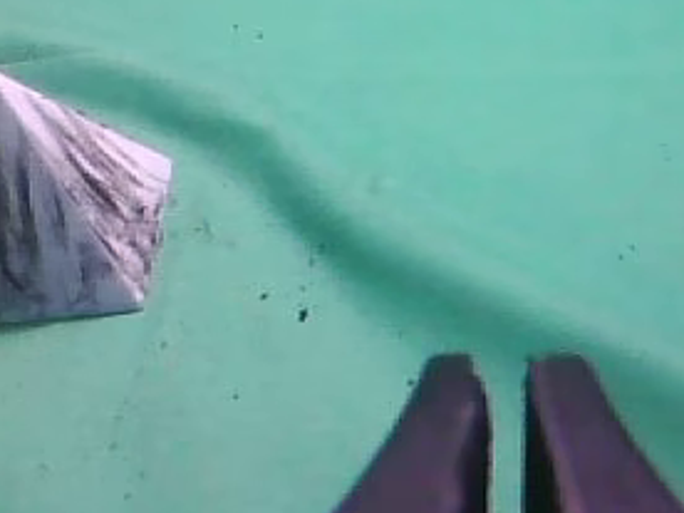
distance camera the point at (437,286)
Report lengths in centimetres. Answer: 31.3 centimetres.
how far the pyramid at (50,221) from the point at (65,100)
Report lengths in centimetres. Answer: 8.3 centimetres.
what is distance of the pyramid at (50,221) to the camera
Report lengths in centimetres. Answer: 32.2 centimetres.
